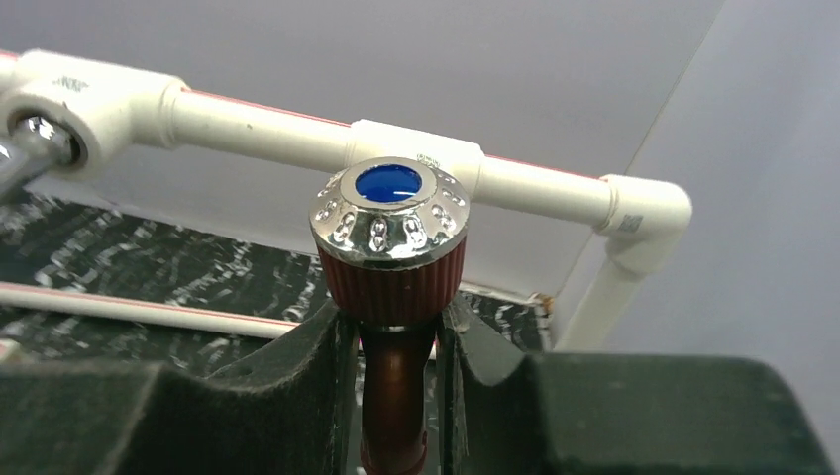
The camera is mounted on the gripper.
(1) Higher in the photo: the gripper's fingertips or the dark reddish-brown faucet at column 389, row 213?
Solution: the dark reddish-brown faucet at column 389, row 213
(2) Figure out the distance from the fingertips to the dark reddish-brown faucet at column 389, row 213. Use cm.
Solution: 5.8 cm
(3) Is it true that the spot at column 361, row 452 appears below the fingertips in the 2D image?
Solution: yes
